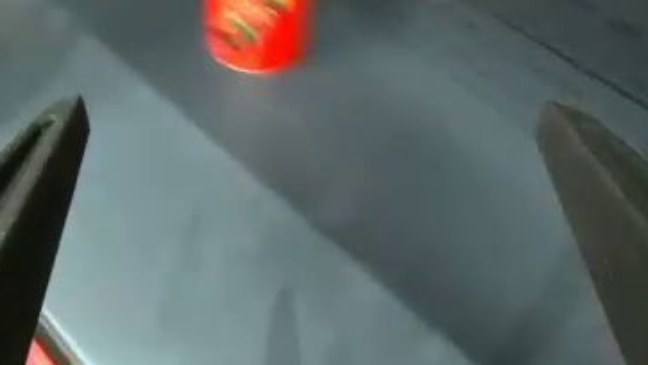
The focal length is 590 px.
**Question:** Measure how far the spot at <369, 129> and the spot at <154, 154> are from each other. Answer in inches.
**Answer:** Roughly 5.5 inches

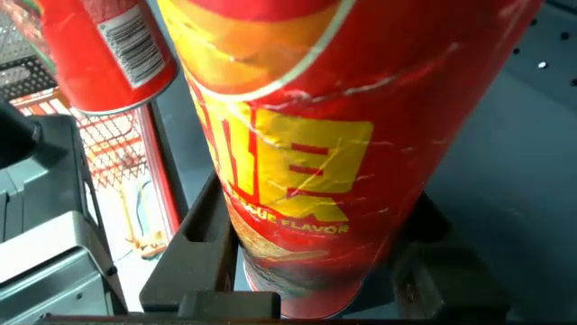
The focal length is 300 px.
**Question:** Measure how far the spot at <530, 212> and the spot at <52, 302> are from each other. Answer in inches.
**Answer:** Roughly 16.9 inches

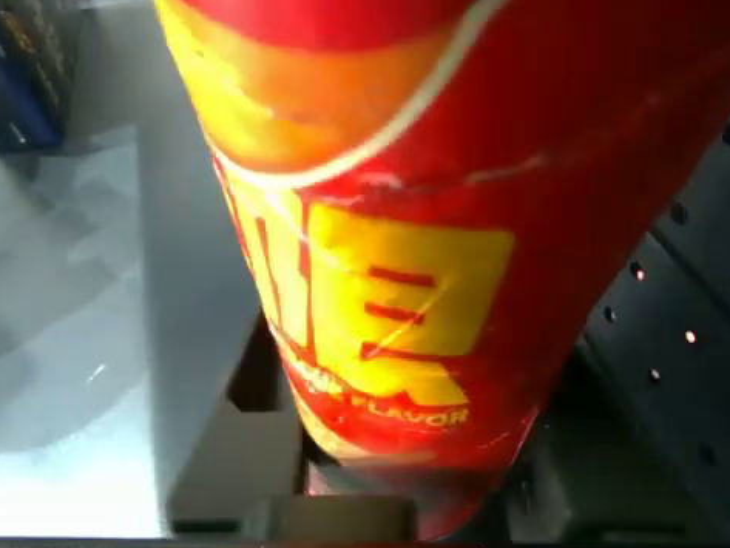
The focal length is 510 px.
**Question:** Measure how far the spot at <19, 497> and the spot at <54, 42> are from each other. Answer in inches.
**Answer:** Roughly 9.7 inches

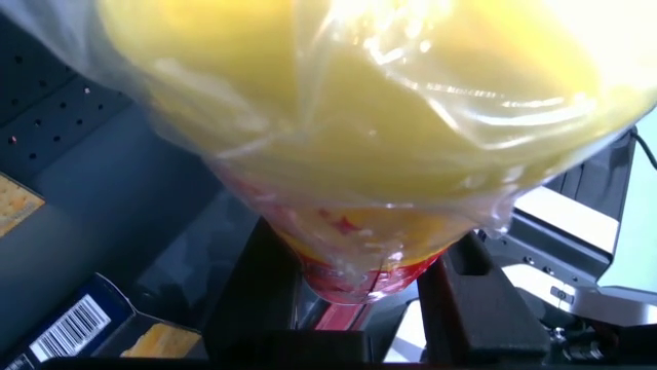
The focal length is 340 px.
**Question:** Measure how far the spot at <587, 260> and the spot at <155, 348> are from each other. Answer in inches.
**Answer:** Roughly 17.6 inches

